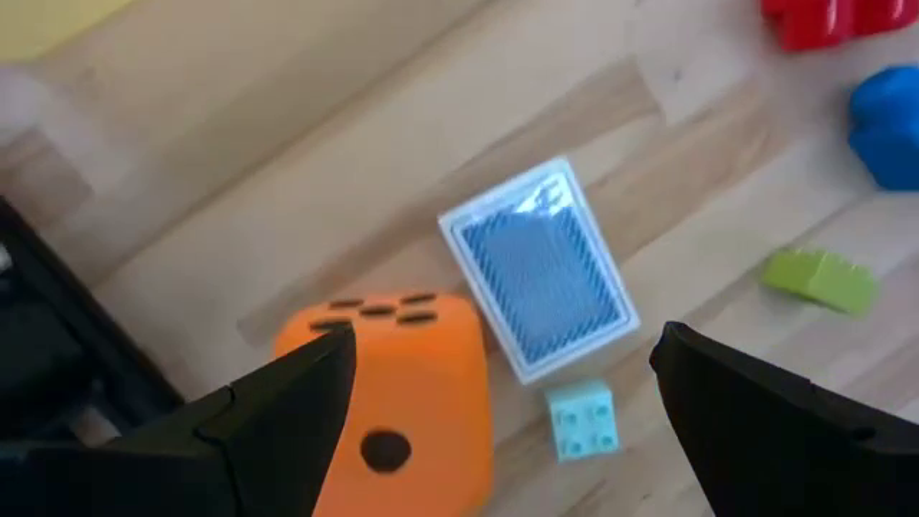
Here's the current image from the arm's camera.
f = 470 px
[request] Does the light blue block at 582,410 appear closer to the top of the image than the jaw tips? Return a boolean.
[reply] False
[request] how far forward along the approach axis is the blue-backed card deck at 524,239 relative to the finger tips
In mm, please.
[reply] 113
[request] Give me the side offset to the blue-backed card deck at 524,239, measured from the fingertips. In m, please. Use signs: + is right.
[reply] 0.018
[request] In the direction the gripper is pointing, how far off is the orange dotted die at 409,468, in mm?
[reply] 33
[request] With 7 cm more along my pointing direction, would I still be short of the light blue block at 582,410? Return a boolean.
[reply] True
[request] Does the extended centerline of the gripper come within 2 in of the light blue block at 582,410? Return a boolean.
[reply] False
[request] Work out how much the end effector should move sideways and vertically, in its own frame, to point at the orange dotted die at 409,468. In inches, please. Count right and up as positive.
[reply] -1.1, -2.7
